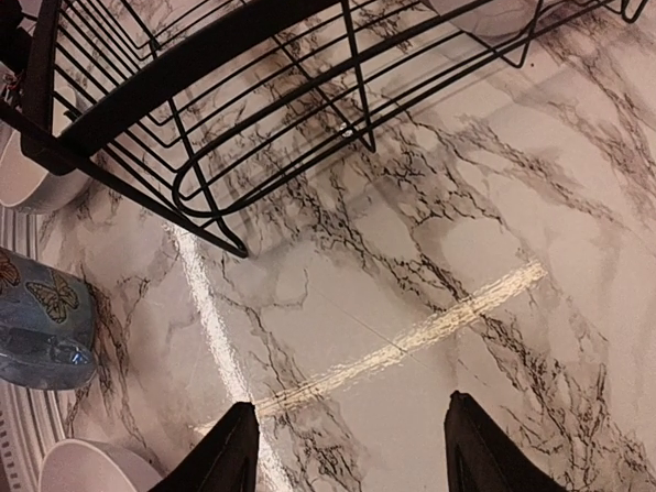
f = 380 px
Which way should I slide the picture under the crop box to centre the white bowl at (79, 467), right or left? Right
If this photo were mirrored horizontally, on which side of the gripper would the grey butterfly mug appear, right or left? Right
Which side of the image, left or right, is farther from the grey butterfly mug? Right
